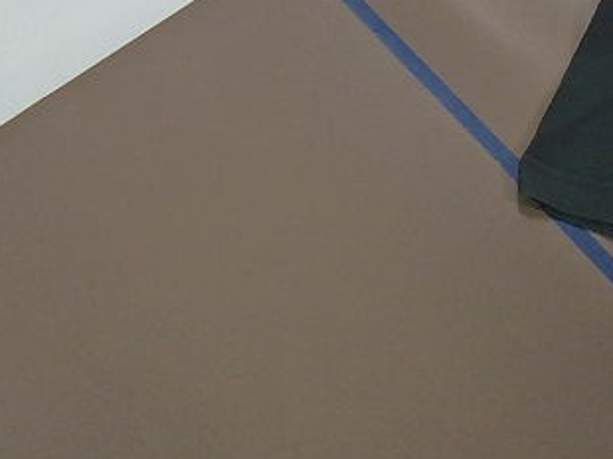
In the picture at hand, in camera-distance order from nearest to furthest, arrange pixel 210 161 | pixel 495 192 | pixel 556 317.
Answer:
pixel 556 317
pixel 495 192
pixel 210 161

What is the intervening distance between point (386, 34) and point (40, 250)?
238 millimetres

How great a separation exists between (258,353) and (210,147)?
0.417 feet

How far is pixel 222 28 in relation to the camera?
0.577m

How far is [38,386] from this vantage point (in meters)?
0.513

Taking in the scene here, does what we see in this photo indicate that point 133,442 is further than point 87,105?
No

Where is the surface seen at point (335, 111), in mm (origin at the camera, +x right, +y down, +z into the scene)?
(17, -70, 543)

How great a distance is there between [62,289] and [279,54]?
18.5cm

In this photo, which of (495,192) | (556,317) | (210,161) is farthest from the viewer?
(210,161)

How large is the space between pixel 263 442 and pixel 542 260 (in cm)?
17.3

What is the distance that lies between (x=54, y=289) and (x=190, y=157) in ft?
0.343

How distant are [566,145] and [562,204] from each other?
0.037m

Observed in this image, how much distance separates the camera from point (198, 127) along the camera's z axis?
554mm

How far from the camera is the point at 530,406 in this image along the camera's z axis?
46.3cm

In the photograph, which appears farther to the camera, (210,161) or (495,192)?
(210,161)

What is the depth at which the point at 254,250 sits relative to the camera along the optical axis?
1.704ft

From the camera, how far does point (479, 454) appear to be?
1.506 ft

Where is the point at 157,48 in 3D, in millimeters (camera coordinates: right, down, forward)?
(-93, -113, 579)

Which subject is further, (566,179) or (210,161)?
(210,161)

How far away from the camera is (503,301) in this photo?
0.484 m

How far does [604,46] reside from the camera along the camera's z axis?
52.7 cm

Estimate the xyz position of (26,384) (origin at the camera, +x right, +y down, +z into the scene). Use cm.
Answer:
(-14.7, 8.1, 51.4)

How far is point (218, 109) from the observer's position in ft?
1.825
